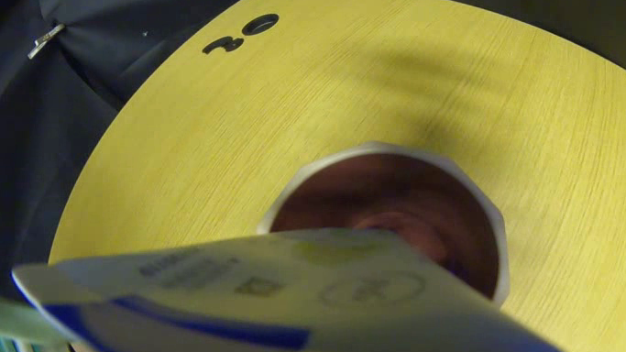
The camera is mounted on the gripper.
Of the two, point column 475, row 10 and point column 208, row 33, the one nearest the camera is point column 475, row 10.
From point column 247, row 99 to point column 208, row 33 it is 231 mm.
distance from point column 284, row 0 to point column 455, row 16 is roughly 256 mm
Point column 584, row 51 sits 188 mm from the camera.
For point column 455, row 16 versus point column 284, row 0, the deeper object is point column 284, row 0.
